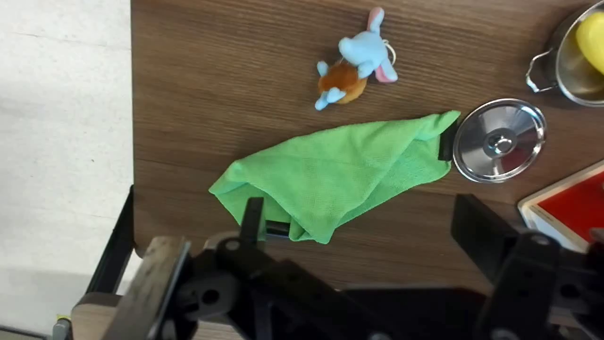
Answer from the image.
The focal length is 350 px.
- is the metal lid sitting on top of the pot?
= no, it's off to the side
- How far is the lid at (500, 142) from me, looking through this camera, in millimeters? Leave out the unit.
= 388
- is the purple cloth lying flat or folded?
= the cloth is green, and it's folded
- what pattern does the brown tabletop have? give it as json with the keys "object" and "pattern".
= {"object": "tabletop", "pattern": "wood grain"}
